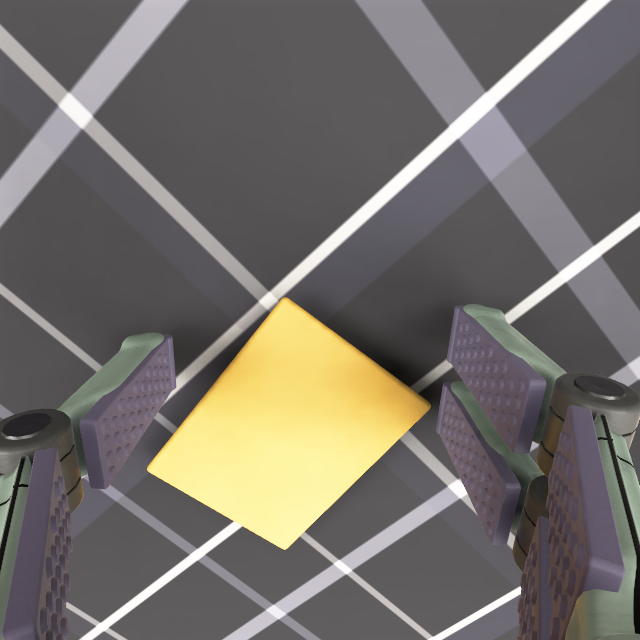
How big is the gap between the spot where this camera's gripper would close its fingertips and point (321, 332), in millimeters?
16

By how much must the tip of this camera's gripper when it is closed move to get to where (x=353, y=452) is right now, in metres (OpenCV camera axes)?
(0.014, 0.026, 0.020)

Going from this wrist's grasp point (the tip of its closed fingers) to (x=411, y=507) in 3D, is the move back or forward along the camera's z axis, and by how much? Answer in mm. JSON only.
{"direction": "forward", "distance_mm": 41}

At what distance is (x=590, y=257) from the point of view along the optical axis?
0.14 metres

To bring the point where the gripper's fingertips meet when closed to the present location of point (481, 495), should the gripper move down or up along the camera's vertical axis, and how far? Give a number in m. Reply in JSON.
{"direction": "down", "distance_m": 0.025}

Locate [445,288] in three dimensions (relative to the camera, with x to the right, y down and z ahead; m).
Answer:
(0.039, -0.010, 0.140)

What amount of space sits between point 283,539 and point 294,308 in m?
0.09

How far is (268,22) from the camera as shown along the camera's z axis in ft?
0.37

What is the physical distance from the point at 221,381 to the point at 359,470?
56 millimetres

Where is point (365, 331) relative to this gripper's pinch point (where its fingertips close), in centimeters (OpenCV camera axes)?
(1.8, -1.5, 1.5)

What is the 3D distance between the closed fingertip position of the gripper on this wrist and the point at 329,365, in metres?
0.01

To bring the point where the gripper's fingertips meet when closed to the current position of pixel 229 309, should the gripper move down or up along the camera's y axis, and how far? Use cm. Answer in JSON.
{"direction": "up", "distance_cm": 2.2}

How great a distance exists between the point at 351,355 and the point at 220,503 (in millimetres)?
73

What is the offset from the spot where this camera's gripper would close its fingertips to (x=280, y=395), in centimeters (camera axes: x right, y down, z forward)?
(-1.0, 0.5, 1.2)

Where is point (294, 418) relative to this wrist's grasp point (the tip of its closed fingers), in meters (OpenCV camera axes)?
(-0.005, 0.013, 0.015)

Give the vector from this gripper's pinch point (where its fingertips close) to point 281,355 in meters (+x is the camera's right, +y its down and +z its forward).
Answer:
(-0.009, -0.008, 0.007)

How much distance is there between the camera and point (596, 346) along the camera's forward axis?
147mm

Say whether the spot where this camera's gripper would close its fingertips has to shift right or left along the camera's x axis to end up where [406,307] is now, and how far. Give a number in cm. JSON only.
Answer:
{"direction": "right", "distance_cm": 3.1}

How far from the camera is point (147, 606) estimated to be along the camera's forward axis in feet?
0.62

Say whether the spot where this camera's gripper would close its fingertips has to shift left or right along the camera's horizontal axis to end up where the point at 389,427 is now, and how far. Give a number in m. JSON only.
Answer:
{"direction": "right", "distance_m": 0.026}
